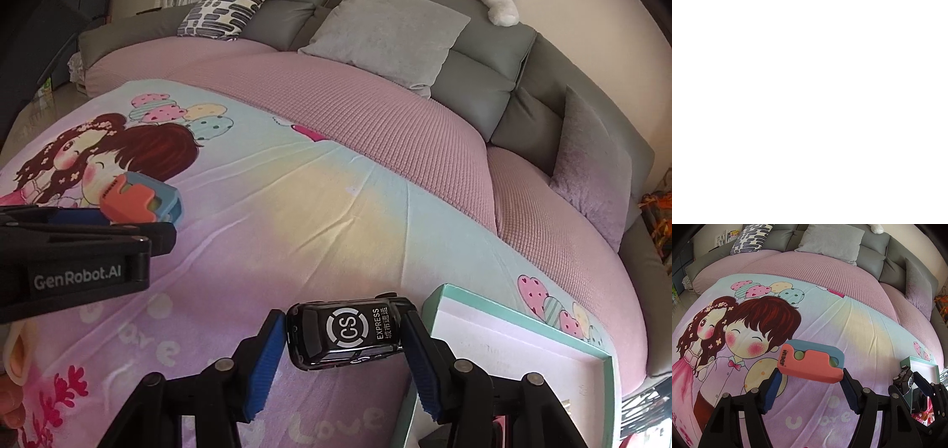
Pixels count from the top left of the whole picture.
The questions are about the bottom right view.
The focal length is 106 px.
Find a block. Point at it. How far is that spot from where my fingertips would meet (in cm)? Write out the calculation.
Where the fingertips would meet: pixel (809, 370), depth ≈ 13.1 cm
Block: pixel (812, 362), depth ≈ 10.5 cm
Ahead = object depth - fingertip depth = 10.5 - 13.1 = -2.6 cm
Right of the fingertips ≈ 0.3 cm
Down from the fingertips ≈ -1.5 cm
Straight-line distance = sqrt(ahead^2 + right^2 + down^2) = sqrt((-2.6)^2 + 0.3^2 + (-1.5)^2) = 3.0 cm
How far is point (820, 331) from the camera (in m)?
0.180
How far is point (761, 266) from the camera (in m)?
0.329
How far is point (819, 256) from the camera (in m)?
0.456
